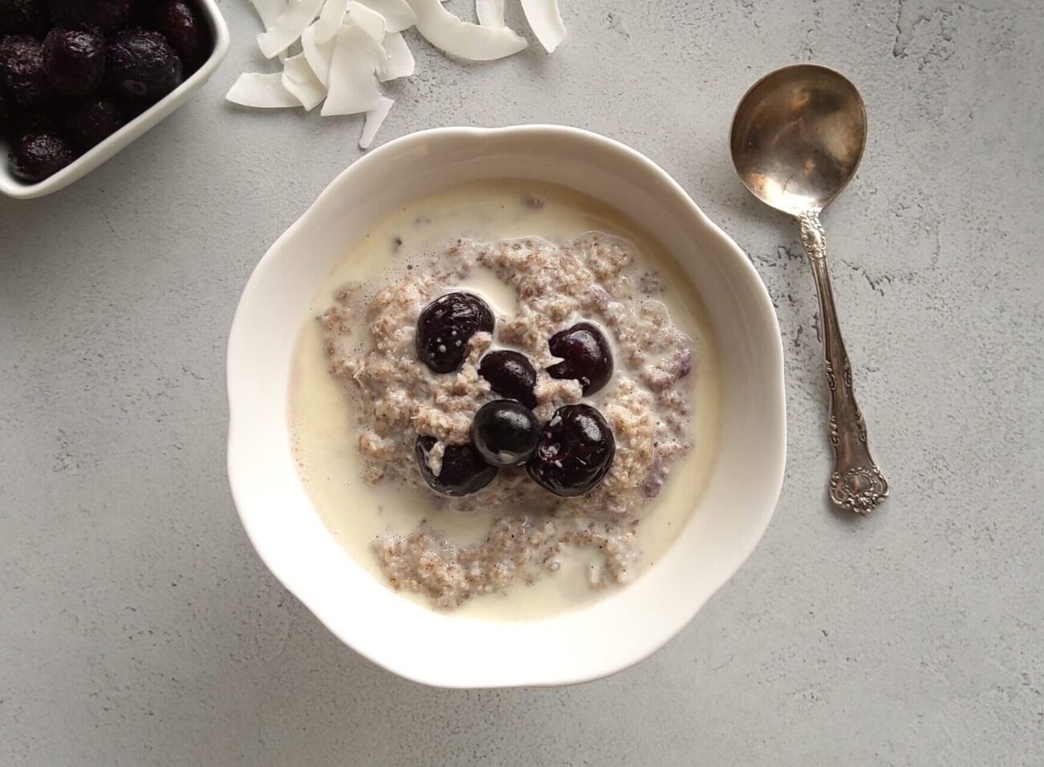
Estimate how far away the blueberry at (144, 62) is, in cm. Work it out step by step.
Endpoints: (144, 29), (144, 105)
Real span: about 2.0 cm
Apparent span = 105 - 29 = 76 px
Focal length: about 850 px
Depth = focal length * real span / apparent span = 850 * 2.0 / 76 = 22.4 cm
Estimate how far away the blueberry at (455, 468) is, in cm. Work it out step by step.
Endpoints: (415, 454), (499, 469)
Real span: about 2.0 cm
Apparent span = sqrt((499 - 415)^2 + (469 - 454)^2) = 85 px
Depth = focal length * real span / apparent span = 850 * 2.0 / 85 = 20.0 cm
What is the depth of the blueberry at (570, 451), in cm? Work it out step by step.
Endpoints: (593, 406), (553, 494)
Real span: about 2.2 cm
Apparent span = sqrt((593 - 553)^2 + (494 - 406)^2) = 97 px
Depth = focal length * real span / apparent span = 850 * 2.2 / 97 = 19.3 cm
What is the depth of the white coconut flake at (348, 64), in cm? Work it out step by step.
Endpoints: (352, 24), (335, 115)
Real span: about 2.7 cm
Apparent span = sqrt((352 - 335)^2 + (115 - 24)^2) = 93 px
Depth = focal length * real span / apparent span = 850 * 2.7 / 93 = 24.7 cm
